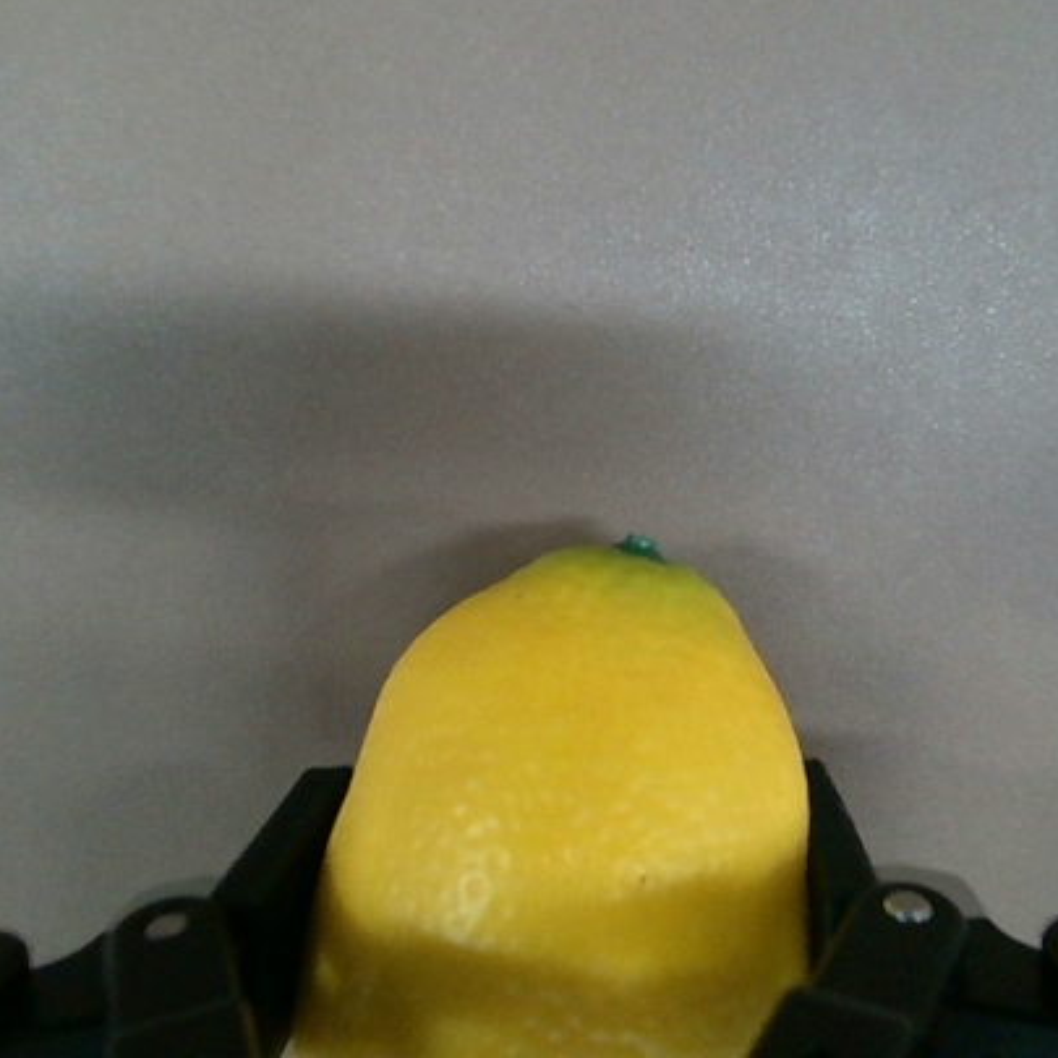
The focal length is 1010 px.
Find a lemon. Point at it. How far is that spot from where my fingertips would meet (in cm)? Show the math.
Where the fingertips would meet: at (564, 803), depth ≈ 16.4 cm
Lemon: at (562, 868), depth ≈ 10.9 cm
Ahead = object depth − fingertip depth = 10.9 − 16.4 = -5.5 cm
Right of the fingertips ≈ 0.3 cm
Down from the fingertips ≈ -1.3 cm
Distance = √(ahead² + right² + down²) = √((-5.5)² + 0.3² + (-1.3)²) = 5.7 cm
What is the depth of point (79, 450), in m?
0.153
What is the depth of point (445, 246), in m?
0.151
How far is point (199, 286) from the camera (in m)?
0.151
